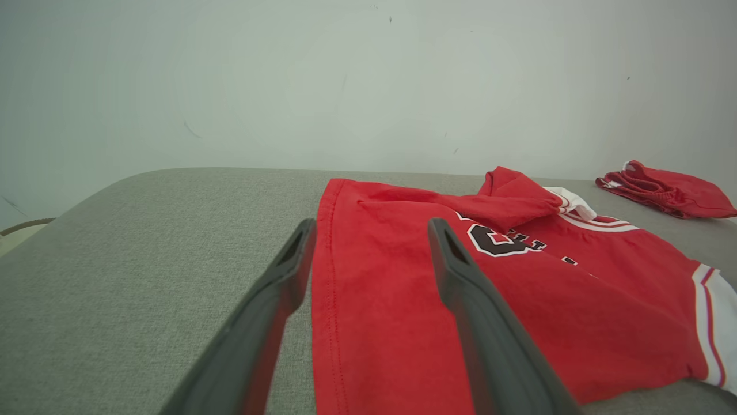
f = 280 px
Estimate how far the point at (593, 395) lies from the point at (648, 274) in the physical scene.
=> distance from the point at (648, 274) to the point at (593, 395) is roughly 6.1 in
How much distance separates the camera from the point at (309, 306)?
=> From the lens, the point at (309, 306) is about 8.2 in away.
Camera-wise, the point at (139, 230) or the point at (136, 272), which is closer?
=> Looking at the point at (139, 230) and the point at (136, 272), the camera sits closer to the point at (136, 272).
Who's farther from the camera here, the point at (648, 274) or the point at (463, 149)?
=> Ranking the point at (648, 274) and the point at (463, 149) by depth, the farther comes out as the point at (463, 149).
the depth at the point at (70, 333)?
=> The point at (70, 333) sits 7.1 in from the camera.
What's the as-the-crow-flies distance from the point at (139, 230) to the point at (309, 306)?
=> The vector from the point at (139, 230) to the point at (309, 306) has a length of 8.1 in.
does the point at (593, 395) exceed 3.3 in in distance from the camera
Yes or no?
=> yes
